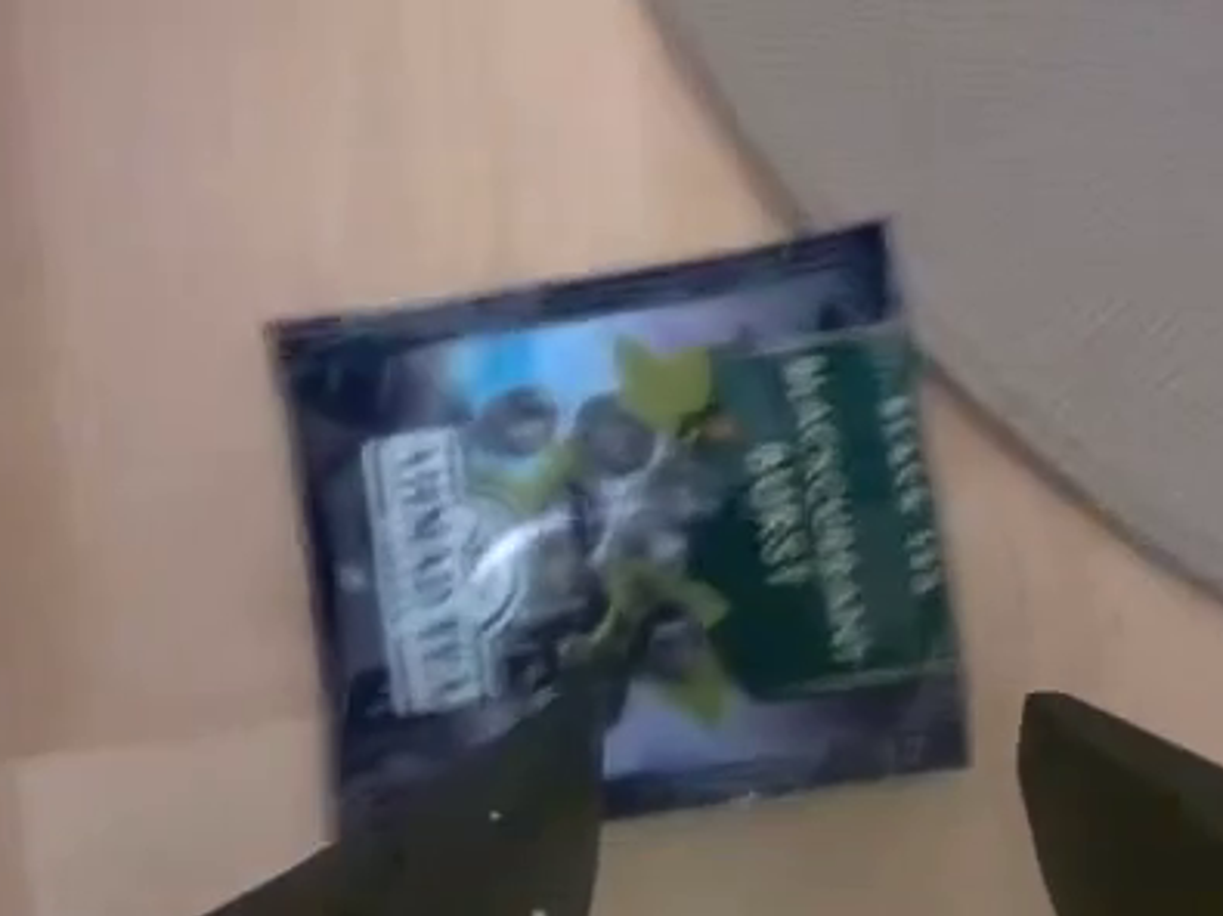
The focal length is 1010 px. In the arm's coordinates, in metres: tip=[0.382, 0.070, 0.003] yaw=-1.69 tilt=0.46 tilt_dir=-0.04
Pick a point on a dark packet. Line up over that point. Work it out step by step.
Dark packet: at (630, 543)
Spot straight below the gripper: (822, 729)
Offset right in the image ≈ -0.024 m
Offset up in the image ≈ 0.021 m
Image right, in the arm's axes = (cos(yaw), sin(yaw)) = (cos(-1.69), sin(-1.69)) = (-0.119, -0.993)
Image up, in the arm's axes = (-sin(yaw), cos(yaw)) = (0.993, -0.119)
Move = offset right * image right + offset up * image up = -0.024 * (-0.119, -0.993) + 0.021 * (0.993, -0.119) = (0.024, 0.021) m
Target = tip + move = (0.382, 0.070) + (0.024, 0.021) = (0.406, 0.091) m
Distance to move = sqrt(0.024^2 + 0.021^2) = 0.032 m
Lined up before moving (within 0.02 m)? 0.032 >= 0.02, so no
